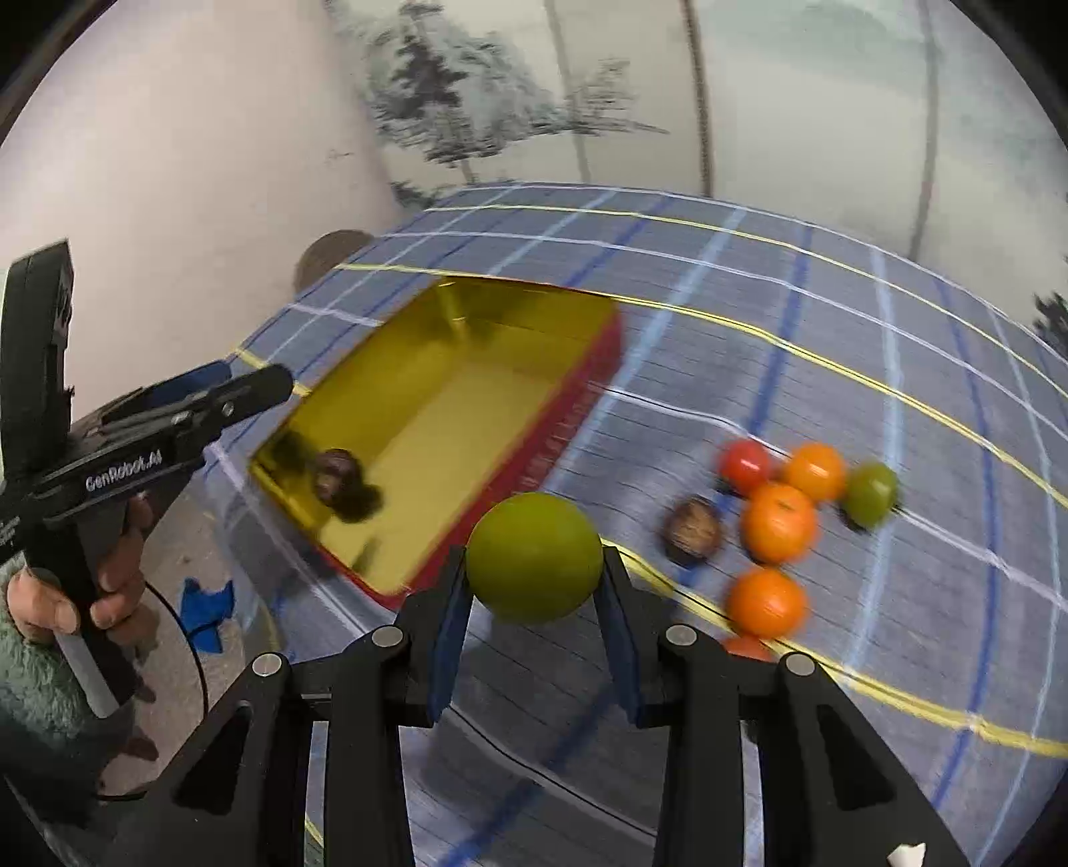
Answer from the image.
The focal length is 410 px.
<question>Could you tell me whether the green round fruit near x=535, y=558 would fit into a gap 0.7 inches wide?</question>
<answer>Nope.</answer>
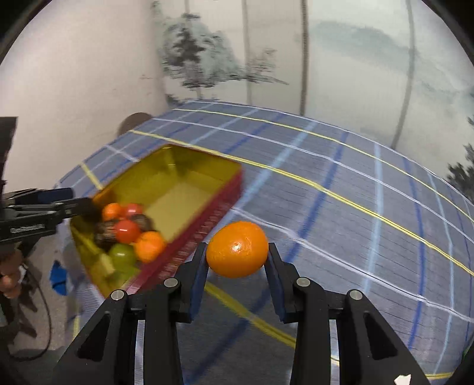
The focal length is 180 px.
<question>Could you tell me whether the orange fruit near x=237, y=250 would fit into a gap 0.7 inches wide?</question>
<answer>Nope.</answer>
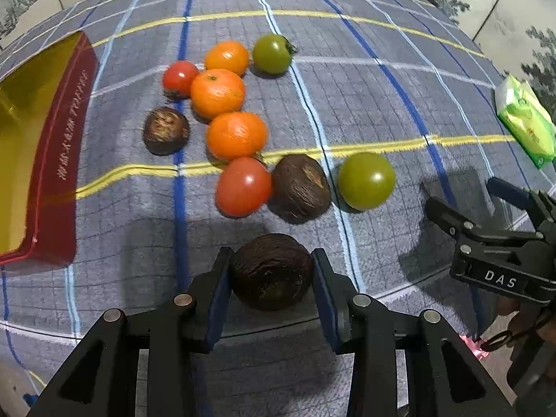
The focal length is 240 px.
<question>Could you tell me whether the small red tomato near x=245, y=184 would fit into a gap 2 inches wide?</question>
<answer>Yep.</answer>
